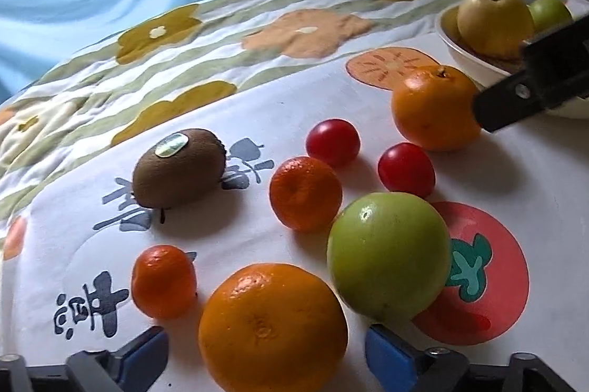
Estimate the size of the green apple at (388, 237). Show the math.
Real size ~ 5.2 cm
Opposite edges: (388, 192), (388, 319)
Apparent size = 319 - 192 = 127 px
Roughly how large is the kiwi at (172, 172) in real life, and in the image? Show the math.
Real size ~ 6.4 cm
Opposite edges: (133, 192), (223, 147)
Apparent size = sqrt((223 - 133)**2 + (192 - 147)**2) = 101 px
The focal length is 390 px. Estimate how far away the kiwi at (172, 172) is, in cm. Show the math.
Distance from the camera = focal length * real size / apparent size = 390 * 6.4 / 101 = 24.7 cm
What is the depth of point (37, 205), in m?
0.298
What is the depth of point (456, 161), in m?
0.225
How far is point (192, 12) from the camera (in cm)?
100.5
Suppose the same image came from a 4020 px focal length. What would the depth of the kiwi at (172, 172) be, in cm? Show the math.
Distance from the camera = focal length * real size / apparent size = 4020 * 6.4 / 101 = 254.7 cm
